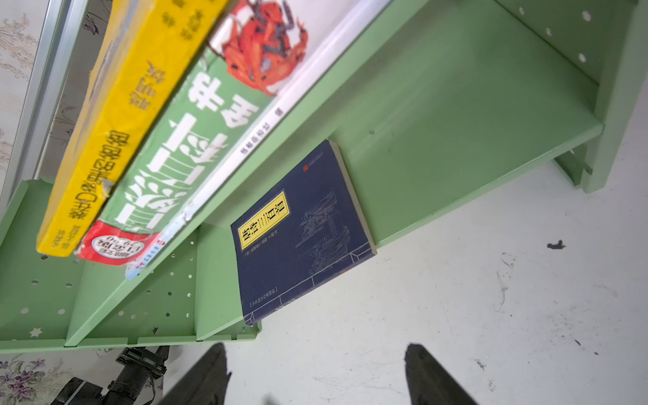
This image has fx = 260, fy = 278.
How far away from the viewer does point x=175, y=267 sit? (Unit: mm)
Maybe 414 mm.
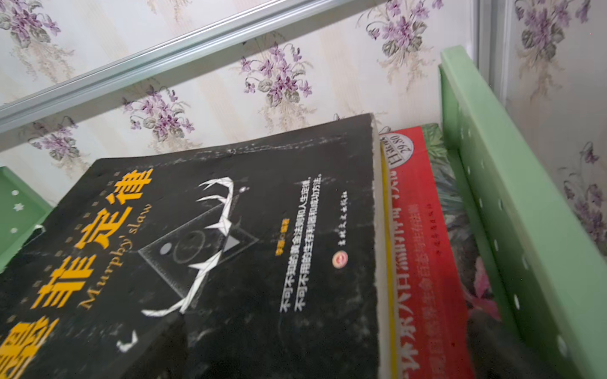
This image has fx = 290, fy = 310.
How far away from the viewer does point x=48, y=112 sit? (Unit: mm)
Maybe 529 mm.
